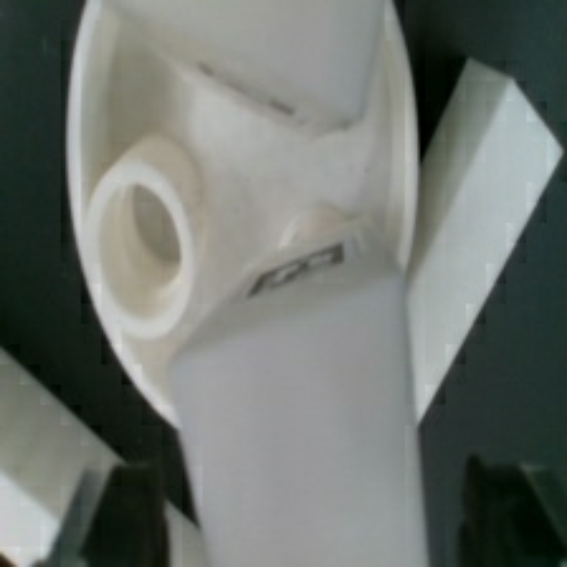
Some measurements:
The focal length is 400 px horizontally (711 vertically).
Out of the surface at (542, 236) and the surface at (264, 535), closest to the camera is the surface at (264, 535).
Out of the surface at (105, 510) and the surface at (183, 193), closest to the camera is the surface at (105, 510).
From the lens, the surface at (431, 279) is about 12 centimetres away.
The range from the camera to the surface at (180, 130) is 14 centimetres.
